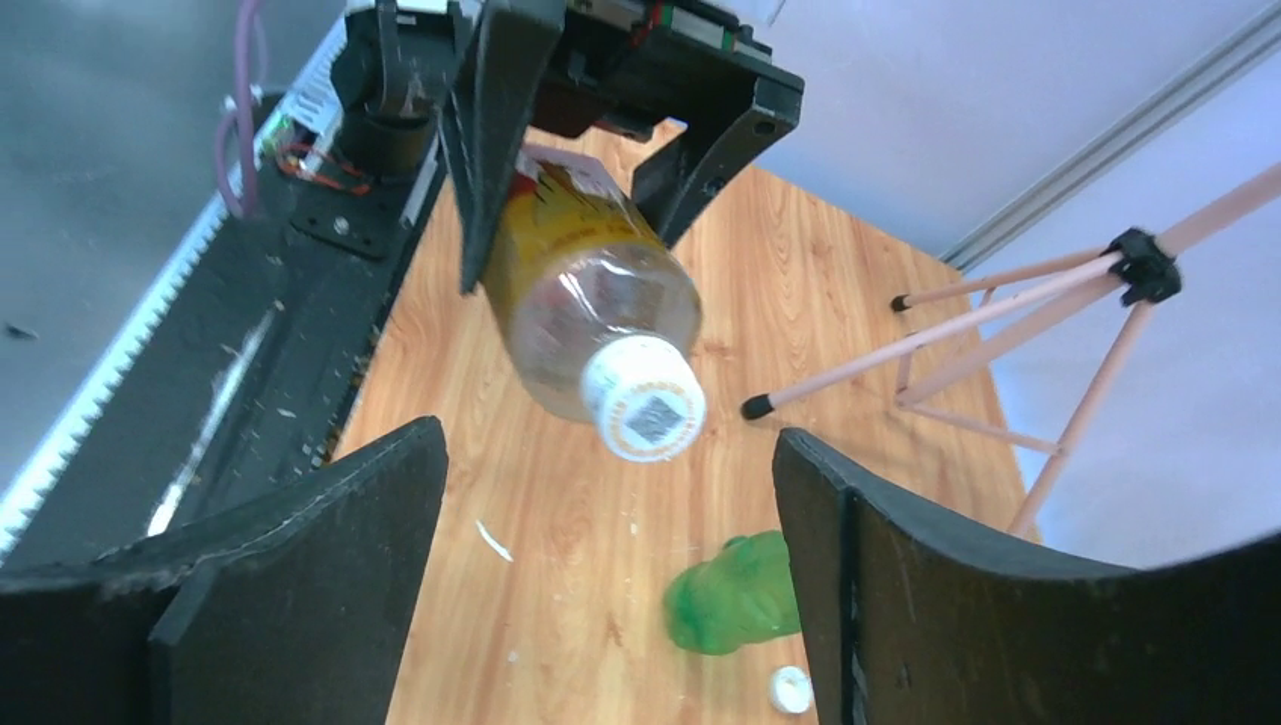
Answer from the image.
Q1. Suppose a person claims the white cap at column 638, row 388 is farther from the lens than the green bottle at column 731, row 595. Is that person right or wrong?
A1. wrong

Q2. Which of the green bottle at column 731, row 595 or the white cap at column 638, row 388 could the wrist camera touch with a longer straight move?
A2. the green bottle

